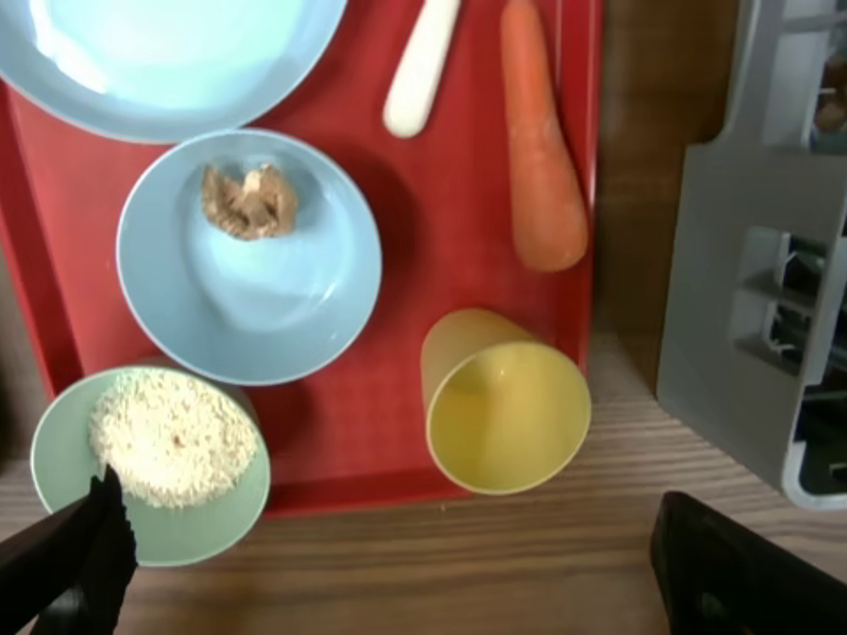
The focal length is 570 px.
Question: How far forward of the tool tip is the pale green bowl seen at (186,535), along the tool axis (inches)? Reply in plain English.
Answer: The gripper's remaining advance to be level with the pale green bowl seen at (186,535) is 6.3 in.

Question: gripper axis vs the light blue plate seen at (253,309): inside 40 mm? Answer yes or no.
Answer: no

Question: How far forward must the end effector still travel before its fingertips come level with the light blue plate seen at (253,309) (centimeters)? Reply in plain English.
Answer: For the fingertips to be even with the light blue plate seen at (253,309), the arm must advance 20.9 cm.

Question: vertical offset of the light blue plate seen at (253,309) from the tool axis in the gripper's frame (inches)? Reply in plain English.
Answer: The TCP, moving up or down in the tool frame to center on the light blue plate seen at (253,309), needs to go 2.3 in down.

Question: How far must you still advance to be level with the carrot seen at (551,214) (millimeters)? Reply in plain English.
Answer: The along-axis distance from the fingertips to the carrot seen at (551,214) works out to 203 mm.

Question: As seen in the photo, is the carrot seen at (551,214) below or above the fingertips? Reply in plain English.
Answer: The carrot seen at (551,214) appears above the fingertips in the photo.

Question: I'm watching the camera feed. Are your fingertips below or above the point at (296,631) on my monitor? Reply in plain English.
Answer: The fingertips appear above the point at (296,631) in the photo.

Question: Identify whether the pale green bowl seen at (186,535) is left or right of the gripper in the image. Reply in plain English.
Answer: Relative to my fingers, the pale green bowl seen at (186,535) is on my left.

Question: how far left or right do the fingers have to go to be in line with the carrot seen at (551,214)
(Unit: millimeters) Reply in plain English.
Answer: To line the gripper up with the carrot seen at (551,214), it needs to move 78 mm to the right.

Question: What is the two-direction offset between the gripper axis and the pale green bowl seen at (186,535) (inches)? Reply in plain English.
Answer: To line the gripper up with the pale green bowl seen at (186,535) in its own frame, it should move 4.5 in to the left and 6.9 in down.

